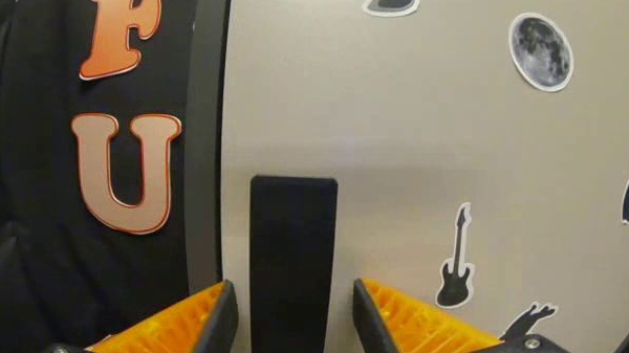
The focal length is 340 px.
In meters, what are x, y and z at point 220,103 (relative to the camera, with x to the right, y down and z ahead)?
(-0.040, -0.036, 0.140)

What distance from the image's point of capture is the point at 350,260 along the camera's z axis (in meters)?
0.14

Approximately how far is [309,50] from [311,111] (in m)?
0.03

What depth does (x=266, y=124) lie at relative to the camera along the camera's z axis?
0.457 feet

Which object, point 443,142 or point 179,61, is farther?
point 179,61

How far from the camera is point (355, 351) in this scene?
144 mm

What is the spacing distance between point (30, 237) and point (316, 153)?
35.58 inches

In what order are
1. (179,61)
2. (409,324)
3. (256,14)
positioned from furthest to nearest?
(179,61), (256,14), (409,324)

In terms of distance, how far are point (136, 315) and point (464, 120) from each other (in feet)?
2.82

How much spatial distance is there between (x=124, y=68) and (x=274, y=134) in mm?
683

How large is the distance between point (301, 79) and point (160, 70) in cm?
61.7

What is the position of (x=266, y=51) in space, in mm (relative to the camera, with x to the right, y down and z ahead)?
(-20, -60, 136)

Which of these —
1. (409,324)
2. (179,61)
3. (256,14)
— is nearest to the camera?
(409,324)

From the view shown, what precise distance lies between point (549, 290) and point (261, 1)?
230 millimetres

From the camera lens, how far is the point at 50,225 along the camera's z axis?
26.67 inches

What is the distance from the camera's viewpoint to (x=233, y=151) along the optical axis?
0.462 ft

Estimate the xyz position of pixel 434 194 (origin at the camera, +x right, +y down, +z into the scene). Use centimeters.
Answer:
(5.2, 1.0, 14.2)

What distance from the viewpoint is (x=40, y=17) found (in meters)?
0.63

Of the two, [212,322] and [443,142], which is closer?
[212,322]

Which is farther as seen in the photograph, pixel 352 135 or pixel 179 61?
pixel 179 61

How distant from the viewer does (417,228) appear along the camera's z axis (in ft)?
0.47

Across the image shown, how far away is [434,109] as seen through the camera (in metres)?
0.14

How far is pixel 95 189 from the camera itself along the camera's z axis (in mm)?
659
